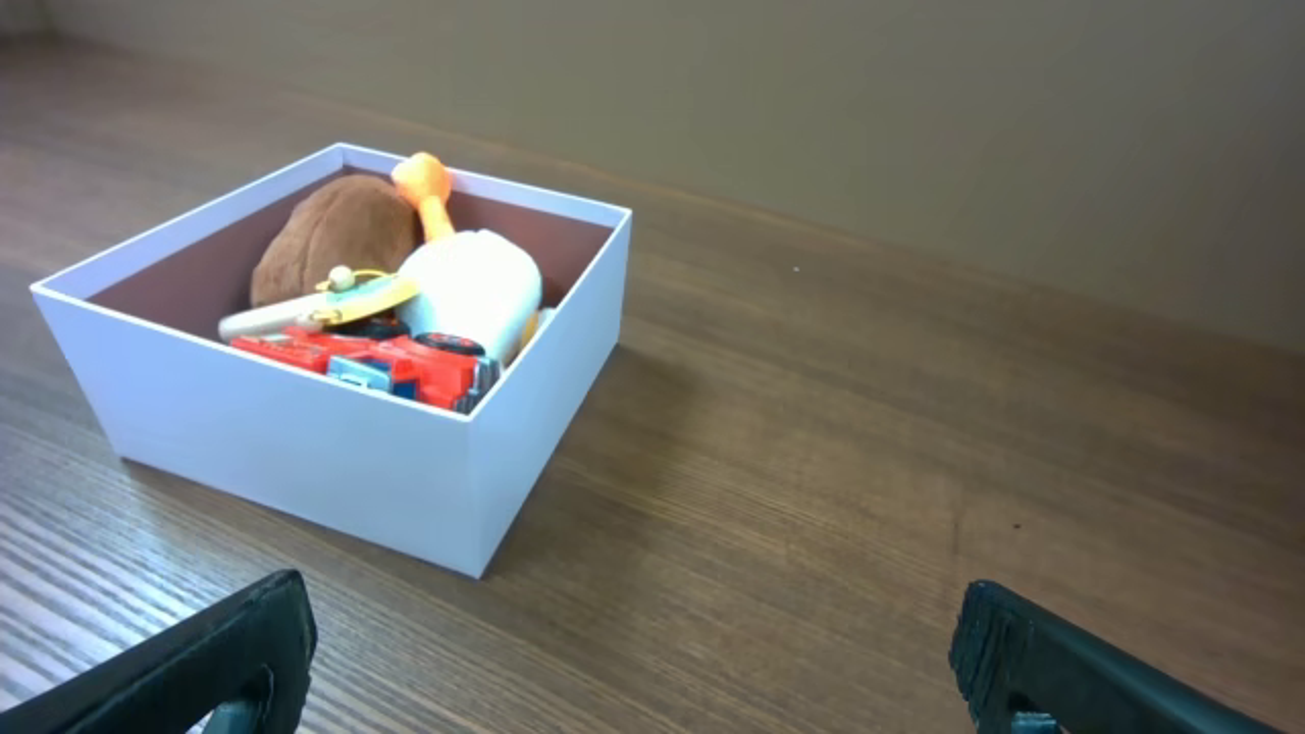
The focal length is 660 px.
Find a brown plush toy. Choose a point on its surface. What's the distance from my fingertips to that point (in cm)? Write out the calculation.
Where the fingertips would meet: pixel (645, 607), depth ~ 9.5 cm
Brown plush toy: pixel (351, 227), depth ~ 32.8 cm
Ahead = object depth - fingertip depth = 32.8 - 9.5 = 23.3 cm
Right of the fingertips ~ -14.6 cm
Down from the fingertips ~ -10.3 cm
Straight-line distance = sqrt(ahead**2 + right**2 + down**2) = sqrt(23.3**2 + (-14.6)**2 + (-10.3)**2) = 29.4 cm
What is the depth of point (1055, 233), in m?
0.539
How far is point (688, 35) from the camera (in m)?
0.560
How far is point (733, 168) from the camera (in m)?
0.610
